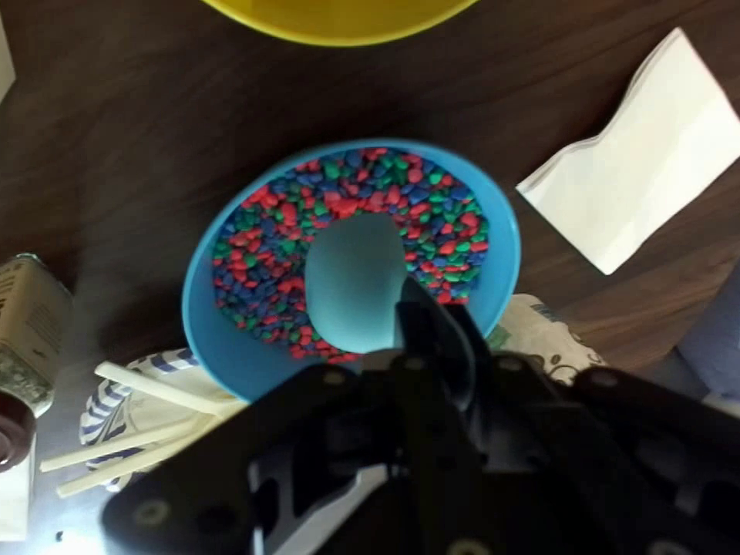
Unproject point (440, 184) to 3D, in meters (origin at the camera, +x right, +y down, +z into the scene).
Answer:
(0.035, -0.047, 0.288)

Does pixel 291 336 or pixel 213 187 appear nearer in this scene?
pixel 213 187

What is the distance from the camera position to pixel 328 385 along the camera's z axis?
0.12 metres

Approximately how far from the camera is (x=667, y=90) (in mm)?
339

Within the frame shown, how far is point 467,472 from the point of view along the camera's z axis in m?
0.09

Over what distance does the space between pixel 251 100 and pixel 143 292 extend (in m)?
0.14

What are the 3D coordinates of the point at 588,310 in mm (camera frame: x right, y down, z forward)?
(169, 26, 455)

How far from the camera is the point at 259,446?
3.81 inches

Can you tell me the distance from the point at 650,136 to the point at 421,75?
6.05 inches

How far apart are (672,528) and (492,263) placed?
0.25 meters

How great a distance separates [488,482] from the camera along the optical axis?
0.09 metres

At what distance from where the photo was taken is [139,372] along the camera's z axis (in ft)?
1.03

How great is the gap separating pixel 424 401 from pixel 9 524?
45.2 centimetres

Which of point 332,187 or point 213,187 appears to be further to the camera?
point 213,187

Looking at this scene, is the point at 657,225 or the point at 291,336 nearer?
the point at 291,336

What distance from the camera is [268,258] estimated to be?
0.30m

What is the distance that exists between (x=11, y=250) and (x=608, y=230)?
0.37m

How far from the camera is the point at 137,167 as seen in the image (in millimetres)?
284

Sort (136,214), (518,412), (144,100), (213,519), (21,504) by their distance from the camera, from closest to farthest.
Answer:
1. (213,519)
2. (518,412)
3. (144,100)
4. (136,214)
5. (21,504)

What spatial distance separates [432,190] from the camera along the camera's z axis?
0.950ft

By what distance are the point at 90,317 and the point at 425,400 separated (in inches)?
11.40

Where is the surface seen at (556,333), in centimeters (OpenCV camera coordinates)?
(12.2, 3.7, 38.2)

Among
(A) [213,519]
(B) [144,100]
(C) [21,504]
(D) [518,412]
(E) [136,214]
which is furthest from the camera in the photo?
(C) [21,504]
